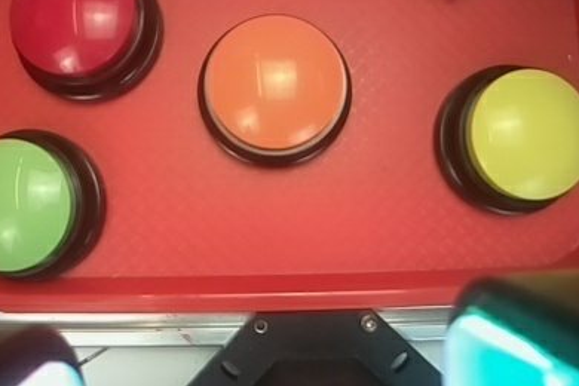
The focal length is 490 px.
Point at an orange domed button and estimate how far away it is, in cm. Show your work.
Location: (272, 85)
Edges: (274, 14), (274, 165)
Size in pixels = 165 - 14 = 151 px
Actual size ≈ 8.1 cm
Depth = focal length · actual size / size in pixels = 490 · 8.1 / 151 = 26.3 cm
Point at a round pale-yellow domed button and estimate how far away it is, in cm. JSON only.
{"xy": [529, 135], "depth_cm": 25.8}
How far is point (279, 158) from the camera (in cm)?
26.6
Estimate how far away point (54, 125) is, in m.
0.286
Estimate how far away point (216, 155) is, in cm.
28.8
